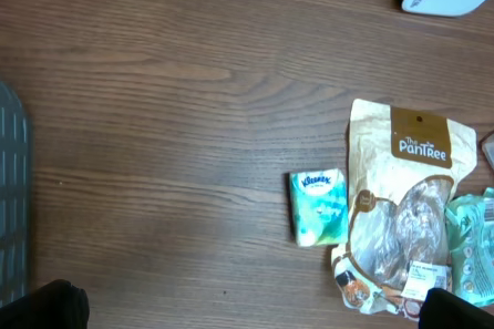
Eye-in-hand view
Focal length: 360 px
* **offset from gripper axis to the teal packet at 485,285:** right 25.5 centimetres / down 20.5 centimetres
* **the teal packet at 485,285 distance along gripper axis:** 22.4 centimetres
